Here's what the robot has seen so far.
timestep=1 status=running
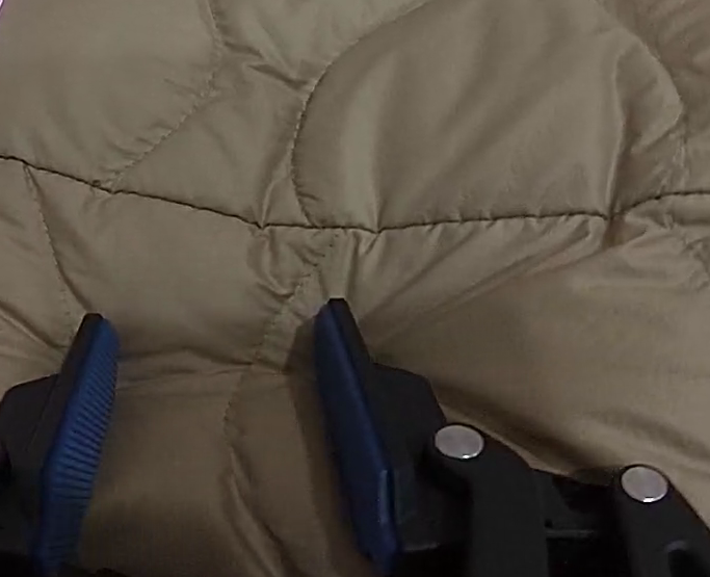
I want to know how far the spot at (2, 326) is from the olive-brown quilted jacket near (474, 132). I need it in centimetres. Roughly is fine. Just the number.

11

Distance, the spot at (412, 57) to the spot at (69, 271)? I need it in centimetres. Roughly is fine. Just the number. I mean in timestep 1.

9

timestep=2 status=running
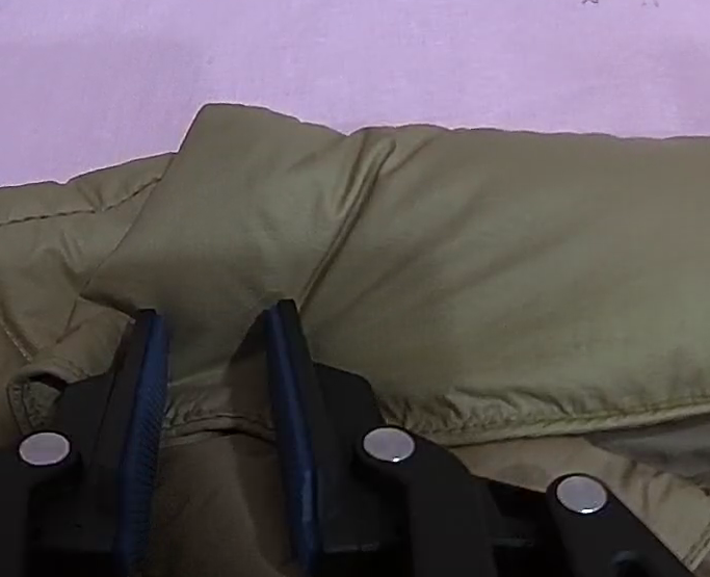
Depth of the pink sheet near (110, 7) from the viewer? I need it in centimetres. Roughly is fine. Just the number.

16

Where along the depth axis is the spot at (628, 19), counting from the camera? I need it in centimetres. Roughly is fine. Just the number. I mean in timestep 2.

17

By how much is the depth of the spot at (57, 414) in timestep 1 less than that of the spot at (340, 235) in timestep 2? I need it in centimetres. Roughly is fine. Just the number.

3

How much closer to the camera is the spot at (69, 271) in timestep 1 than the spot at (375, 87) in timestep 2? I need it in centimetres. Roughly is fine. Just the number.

3

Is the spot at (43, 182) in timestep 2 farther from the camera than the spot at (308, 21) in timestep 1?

no

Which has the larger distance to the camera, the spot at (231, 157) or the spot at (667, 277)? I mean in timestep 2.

spot at (231, 157)

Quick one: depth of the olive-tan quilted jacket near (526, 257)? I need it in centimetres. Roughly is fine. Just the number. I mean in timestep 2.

11

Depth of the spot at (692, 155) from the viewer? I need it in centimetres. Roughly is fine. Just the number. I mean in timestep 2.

12

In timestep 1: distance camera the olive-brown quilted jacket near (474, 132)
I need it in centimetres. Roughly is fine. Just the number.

13

